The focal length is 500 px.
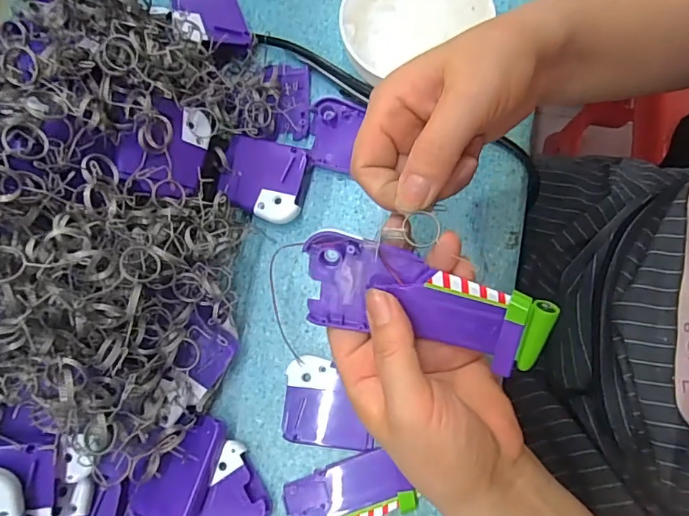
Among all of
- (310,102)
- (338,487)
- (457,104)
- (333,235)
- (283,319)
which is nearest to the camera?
(457,104)

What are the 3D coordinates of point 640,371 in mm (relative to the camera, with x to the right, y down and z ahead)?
(189, 73, 310)

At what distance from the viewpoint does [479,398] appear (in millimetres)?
251

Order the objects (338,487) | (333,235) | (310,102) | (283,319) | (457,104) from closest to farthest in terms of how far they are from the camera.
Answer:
1. (457,104)
2. (333,235)
3. (338,487)
4. (283,319)
5. (310,102)

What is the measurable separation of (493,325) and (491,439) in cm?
5.3

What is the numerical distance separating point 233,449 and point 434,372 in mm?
133

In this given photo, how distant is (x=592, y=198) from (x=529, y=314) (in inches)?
10.82

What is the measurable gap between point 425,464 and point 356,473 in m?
0.091

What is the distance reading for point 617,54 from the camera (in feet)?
0.893

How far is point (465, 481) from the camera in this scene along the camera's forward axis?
22.0cm

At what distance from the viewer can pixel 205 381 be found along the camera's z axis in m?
0.309

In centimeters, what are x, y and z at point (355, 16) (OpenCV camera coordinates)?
(0.8, -17.5, 36.1)

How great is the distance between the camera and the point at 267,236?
34.8 cm

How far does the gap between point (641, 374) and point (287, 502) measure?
234mm

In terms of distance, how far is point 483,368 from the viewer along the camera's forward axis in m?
0.260

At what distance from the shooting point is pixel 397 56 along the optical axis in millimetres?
356

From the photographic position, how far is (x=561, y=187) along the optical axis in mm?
467

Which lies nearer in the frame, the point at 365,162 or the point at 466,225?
the point at 365,162

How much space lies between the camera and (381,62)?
1.165 feet

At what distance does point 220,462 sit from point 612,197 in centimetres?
38.4

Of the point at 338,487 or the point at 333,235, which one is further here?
the point at 338,487

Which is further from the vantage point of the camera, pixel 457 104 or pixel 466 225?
pixel 466 225

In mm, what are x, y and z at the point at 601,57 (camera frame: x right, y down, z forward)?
(142, -110, 268)
